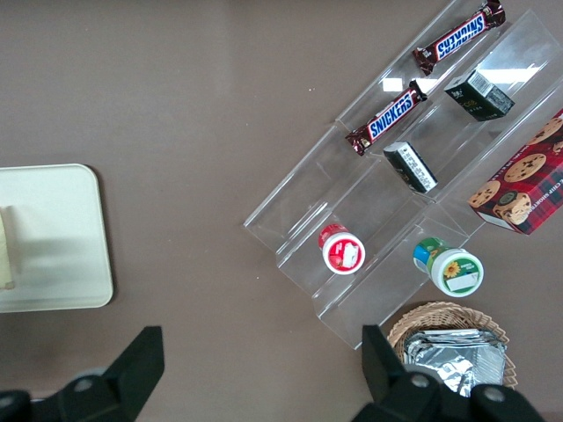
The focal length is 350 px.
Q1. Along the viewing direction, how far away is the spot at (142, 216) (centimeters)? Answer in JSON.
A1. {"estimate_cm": 61.4}

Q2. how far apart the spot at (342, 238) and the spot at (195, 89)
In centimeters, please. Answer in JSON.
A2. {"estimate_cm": 36.3}

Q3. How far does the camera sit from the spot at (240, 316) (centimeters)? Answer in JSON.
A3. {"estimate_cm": 64.0}

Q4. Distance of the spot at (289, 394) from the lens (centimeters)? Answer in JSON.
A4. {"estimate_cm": 66.6}

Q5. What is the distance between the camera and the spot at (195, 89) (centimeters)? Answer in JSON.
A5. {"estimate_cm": 57.7}

